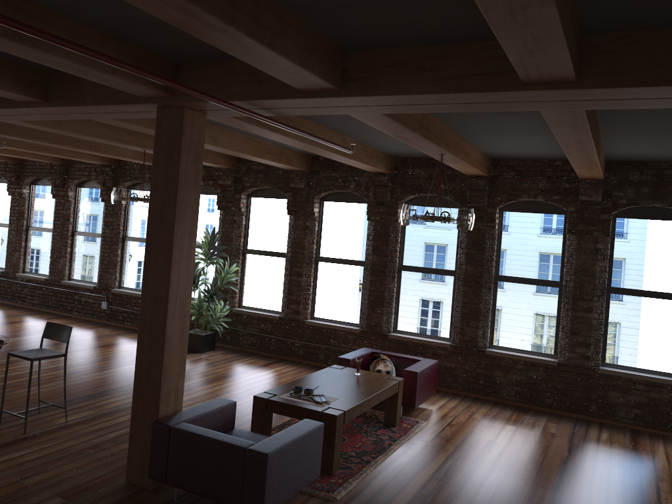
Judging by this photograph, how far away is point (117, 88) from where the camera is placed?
4.40 metres

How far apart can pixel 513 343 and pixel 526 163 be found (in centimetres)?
254

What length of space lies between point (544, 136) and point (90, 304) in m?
9.39

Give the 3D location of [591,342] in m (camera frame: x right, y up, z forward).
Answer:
(3.35, -1.54, 7.62)

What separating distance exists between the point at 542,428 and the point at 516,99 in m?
4.96

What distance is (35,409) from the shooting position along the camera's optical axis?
5.87 metres

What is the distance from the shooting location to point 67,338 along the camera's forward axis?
5964mm

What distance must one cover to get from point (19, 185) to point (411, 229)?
9.06 m

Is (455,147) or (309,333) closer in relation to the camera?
(455,147)

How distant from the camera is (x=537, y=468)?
227 inches

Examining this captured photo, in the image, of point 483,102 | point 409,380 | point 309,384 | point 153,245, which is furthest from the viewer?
point 409,380

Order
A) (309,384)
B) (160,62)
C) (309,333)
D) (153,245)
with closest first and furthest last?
1. (160,62)
2. (153,245)
3. (309,384)
4. (309,333)

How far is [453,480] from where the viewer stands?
17.5ft

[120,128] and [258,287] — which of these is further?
[258,287]

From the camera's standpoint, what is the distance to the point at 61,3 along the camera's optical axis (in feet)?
11.3

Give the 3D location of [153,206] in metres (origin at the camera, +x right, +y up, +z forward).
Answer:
(-1.49, 0.15, 4.76)

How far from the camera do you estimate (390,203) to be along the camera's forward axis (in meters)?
8.90

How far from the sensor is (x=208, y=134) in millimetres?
7201

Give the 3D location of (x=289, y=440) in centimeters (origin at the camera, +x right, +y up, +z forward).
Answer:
(-35, -161, 435)

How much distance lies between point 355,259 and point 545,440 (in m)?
3.95

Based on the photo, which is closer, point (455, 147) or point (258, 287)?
point (455, 147)

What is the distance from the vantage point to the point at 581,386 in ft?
25.1

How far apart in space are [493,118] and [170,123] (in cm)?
300
